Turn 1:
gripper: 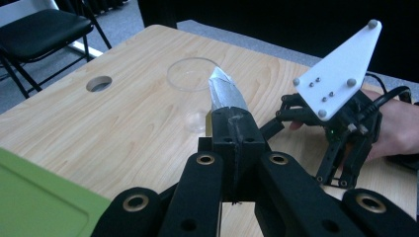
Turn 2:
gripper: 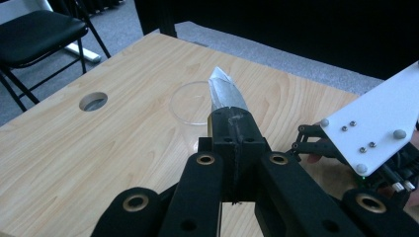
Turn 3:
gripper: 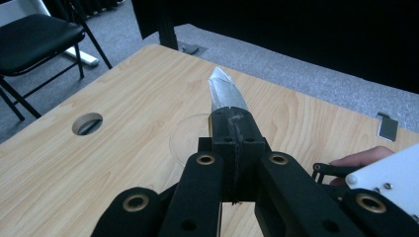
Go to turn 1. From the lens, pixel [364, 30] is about 18.4 cm away.
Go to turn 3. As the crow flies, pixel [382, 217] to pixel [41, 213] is 34.5 cm.
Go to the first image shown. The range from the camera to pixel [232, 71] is 42.7 cm.
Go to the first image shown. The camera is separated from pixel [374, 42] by 17.6 cm.
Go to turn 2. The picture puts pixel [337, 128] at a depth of 17.5 cm.
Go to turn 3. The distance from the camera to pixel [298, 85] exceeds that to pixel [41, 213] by 102.8 cm.
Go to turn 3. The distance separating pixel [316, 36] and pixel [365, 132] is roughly 102.0 cm.
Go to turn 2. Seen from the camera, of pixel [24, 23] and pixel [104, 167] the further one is pixel [24, 23].
